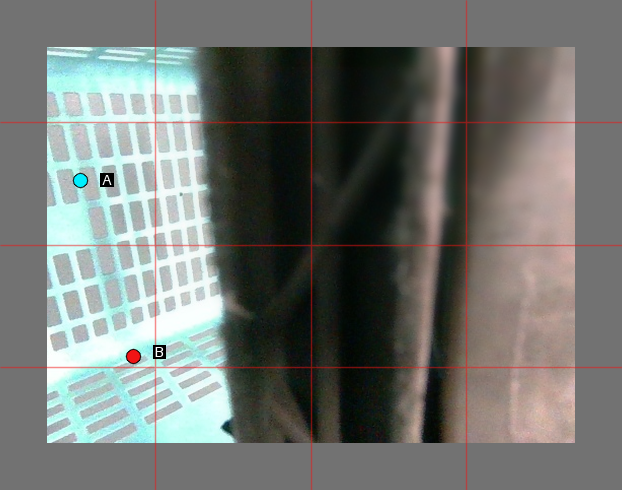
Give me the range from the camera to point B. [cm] about 29.8 centimetres
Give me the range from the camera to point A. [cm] about 25.8 centimetres
